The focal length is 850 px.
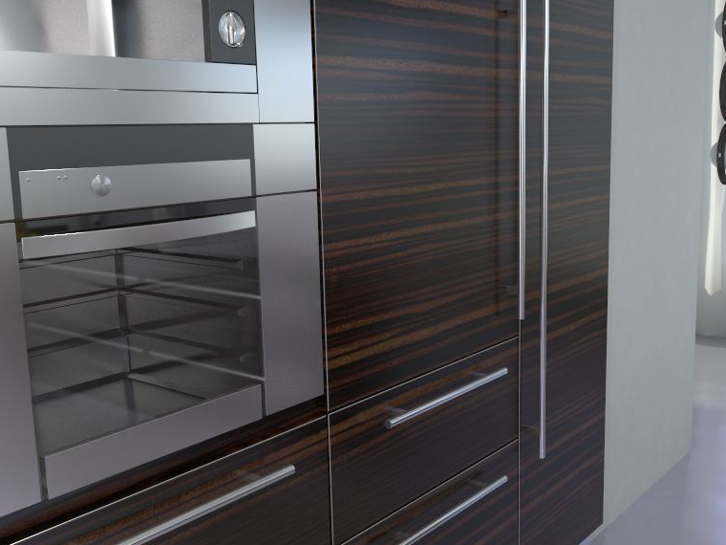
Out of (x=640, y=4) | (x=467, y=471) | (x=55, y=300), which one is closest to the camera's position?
(x=55, y=300)

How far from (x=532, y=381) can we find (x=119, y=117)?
5.01ft

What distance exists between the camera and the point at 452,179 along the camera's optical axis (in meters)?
2.03

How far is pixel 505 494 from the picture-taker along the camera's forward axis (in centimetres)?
237

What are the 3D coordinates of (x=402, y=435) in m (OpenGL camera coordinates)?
(0.09, -0.38, -1.96)

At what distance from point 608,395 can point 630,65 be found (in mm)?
1173

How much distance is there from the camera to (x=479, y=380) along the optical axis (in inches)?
83.5

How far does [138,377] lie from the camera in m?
1.38

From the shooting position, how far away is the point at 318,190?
1679 millimetres

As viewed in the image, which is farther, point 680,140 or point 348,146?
point 680,140

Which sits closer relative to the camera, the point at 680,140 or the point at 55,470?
the point at 55,470

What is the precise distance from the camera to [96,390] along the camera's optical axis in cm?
132

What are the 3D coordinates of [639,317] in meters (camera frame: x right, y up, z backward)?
(1.06, -0.17, -3.21)

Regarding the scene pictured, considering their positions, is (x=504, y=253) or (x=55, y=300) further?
(x=504, y=253)

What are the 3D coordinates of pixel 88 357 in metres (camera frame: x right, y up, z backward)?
(-0.42, -0.13, -1.31)

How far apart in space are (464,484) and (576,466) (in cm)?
69

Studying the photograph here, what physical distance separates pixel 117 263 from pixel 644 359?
2.48 metres

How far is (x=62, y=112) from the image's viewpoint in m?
1.24

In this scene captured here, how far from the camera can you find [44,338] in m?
1.25

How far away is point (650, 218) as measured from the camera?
3.20 m

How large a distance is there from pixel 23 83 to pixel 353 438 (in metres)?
0.99

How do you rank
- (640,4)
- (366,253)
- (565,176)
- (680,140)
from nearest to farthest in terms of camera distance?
(366,253) → (565,176) → (640,4) → (680,140)

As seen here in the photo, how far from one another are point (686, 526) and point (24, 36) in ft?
9.09
